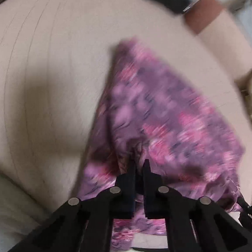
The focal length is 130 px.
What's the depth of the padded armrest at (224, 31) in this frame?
Depth: 13.6 inches.
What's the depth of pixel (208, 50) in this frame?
Depth: 16.9 inches.
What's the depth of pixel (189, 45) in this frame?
Depth: 13.6 inches.
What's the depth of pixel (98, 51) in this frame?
Depth: 7.8 inches.
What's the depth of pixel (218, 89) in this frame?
Depth: 14.0 inches.
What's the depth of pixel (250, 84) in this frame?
Depth: 15.8 inches.
